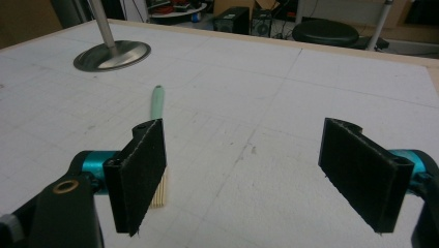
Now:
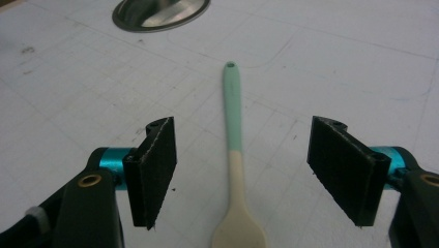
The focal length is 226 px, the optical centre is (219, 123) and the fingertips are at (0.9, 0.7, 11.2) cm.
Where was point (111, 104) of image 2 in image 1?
[69, 115]
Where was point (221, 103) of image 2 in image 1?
[149, 108]
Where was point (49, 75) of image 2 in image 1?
[17, 101]
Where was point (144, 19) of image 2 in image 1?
[99, 63]
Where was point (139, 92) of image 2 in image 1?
[92, 106]
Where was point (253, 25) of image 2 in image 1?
[178, 64]
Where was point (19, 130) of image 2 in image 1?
out of view
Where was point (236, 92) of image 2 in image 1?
[160, 101]
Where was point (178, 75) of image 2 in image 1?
[121, 95]
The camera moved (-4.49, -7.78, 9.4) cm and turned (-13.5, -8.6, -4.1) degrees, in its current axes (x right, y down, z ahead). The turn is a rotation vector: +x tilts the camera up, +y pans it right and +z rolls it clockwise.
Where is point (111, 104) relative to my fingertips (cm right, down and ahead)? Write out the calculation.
Match in image 1: (69, 115)
Lens distortion: small
Without the rotation = (69, 115) rotated by (13.5, 8.6, 4.1) degrees = (112, 54)
Parallax in y = 54 - 104 = -50 px
Pixels from centre = 54 - 123 = -69 px
Depth = (focal length * move down - pixels from centre * move ahead) / parallax = (226 * (-7.78) - (-69) * 9.4) / (-50) = (-1758.28 - (-648.6)) / (-50) = -1109.68 / (-50) = 22.2 cm
Right of the camera = (x - centre x) * depth / focal length = (111 - 219) * 22.2 / 226 = -10.6 cm
Down from the camera = (y - centre y) * depth / focal length = (104 - 123) * 22.2 / 226 = -1.9 cm
From the fingertips = (right, down, depth) - fingertips = (-10.6, -1.9, 22.2) - (0.9, 0.7, 11.2) = (-11.5, -2.6, 11.0) cm
If I closed now, would that point be between the fingertips? no
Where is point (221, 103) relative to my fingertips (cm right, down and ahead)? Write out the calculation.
Match in image 1: (149, 108)
Lens distortion: small
Without the rotation = (149, 108) rotated by (13.5, 8.6, 4.1) degrees = (186, 50)
Parallax in y = 50 - 103 = -53 px
Pixels from centre = 50 - 123 = -73 px
Depth = (focal length * move down - pixels from centre * move ahead) / parallax = (226 * (-7.78) - (-73) * 9.4) / (-53) = (-1758.28 - (-686.2)) / (-53) = -1072.08 / (-53) = 20.2 cm
Right of the camera = (x - centre x) * depth / focal length = (221 - 219) * 20.2 / 226 = 0.2 cm
Down from the camera = (y - centre y) * depth / focal length = (103 - 123) * 20.2 / 226 = -1.8 cm
From the fingertips = (right, down, depth) - fingertips = (0.2, -1.8, 20.2) - (0.9, 0.7, 11.2) = (-0.7, -2.5, 9.0) cm
If I closed now, would that point be between the fingertips? no
